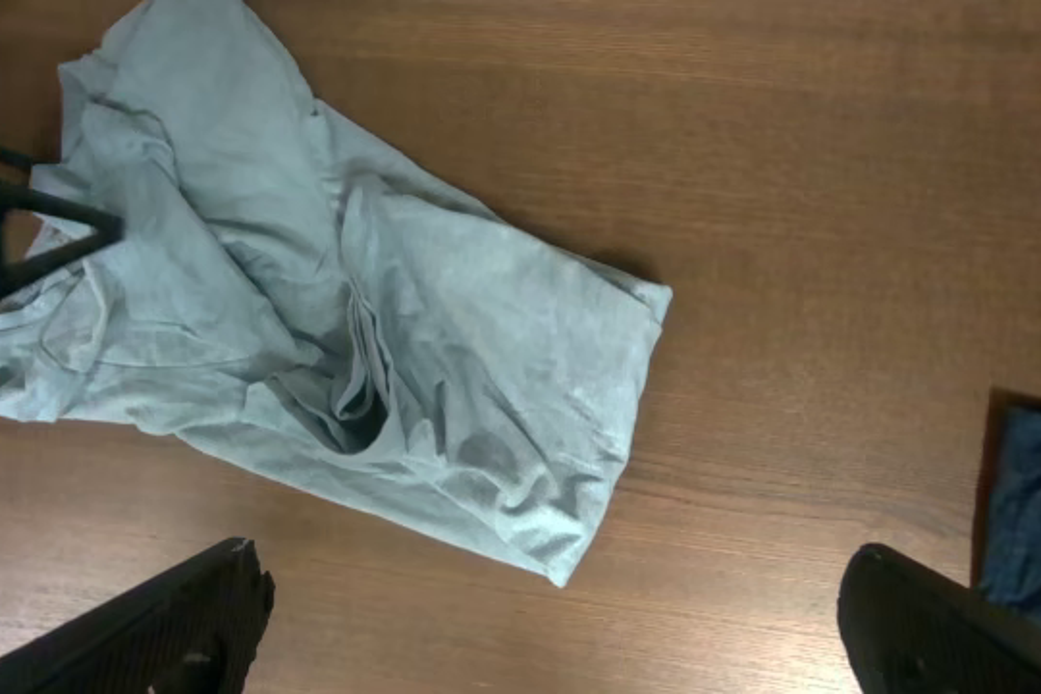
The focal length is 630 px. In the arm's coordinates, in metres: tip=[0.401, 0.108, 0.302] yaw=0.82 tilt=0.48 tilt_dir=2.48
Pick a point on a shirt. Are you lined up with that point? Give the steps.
Shirt: at (533, 506)
Going straight down, the gripper lands at: (575, 424)
Gap right in the picture ≈ -0.024 m
Gap up in the picture ≈ -0.047 m
Picture right, in the arm's axes = (cos(yaw), sin(yaw)) = (cos(0.82), sin(0.82)) = (0.682, 0.731)
Picture up, in the arm's axes = (-sin(yaw), cos(yaw)) = (-0.731, 0.682)
Move = gap right * picture right + gap up * picture up = -0.024 * (0.682, 0.731) + (-0.047) * (-0.731, 0.682) = (0.018, -0.050) m
New position = tip + move = (0.401, 0.108) + (0.018, -0.050) = (0.419, 0.058) m
Length of the move = sqrt(0.018^2 + (-0.050)^2) = 0.053 m
Lined up (within 0.02 m)? 0.053 >= 0.02, so no
